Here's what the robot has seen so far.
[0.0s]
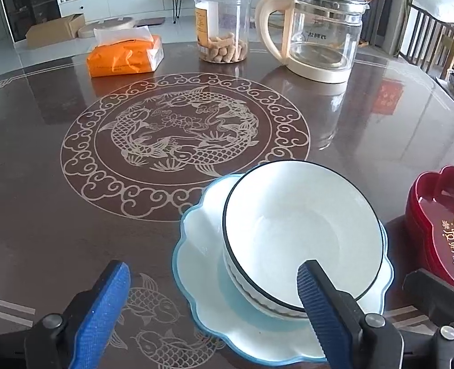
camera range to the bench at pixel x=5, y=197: 29.4 centimeters.
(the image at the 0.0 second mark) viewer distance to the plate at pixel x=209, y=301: 18.1 centimeters.
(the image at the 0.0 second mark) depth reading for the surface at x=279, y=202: 20.6 centimeters.
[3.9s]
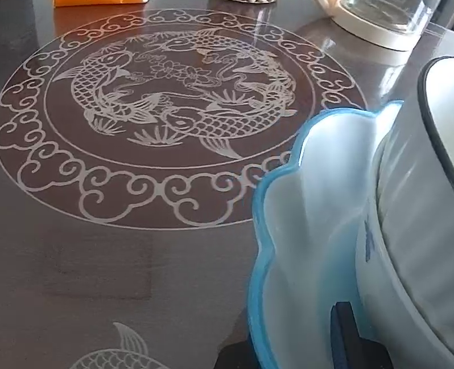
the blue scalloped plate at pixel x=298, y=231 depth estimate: 11.5 centimeters.
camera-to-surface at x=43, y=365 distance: 15.1 centimeters.
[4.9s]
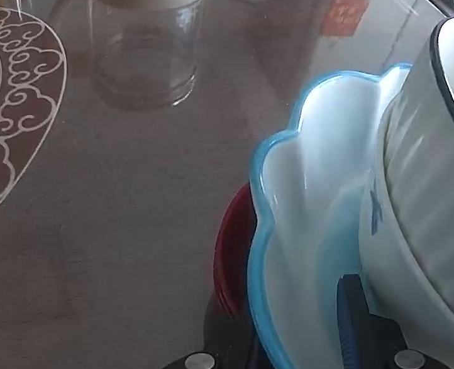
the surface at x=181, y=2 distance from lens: 35.1 centimeters.
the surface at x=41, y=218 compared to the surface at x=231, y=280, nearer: The surface at x=231, y=280.
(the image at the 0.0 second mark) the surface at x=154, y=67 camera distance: 50.1 centimeters.
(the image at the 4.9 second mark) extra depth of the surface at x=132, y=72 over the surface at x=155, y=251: 8.2 centimeters.
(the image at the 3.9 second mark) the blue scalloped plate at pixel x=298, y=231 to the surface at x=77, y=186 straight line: 17.0 centimeters.
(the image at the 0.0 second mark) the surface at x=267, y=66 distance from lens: 52.8 centimeters.
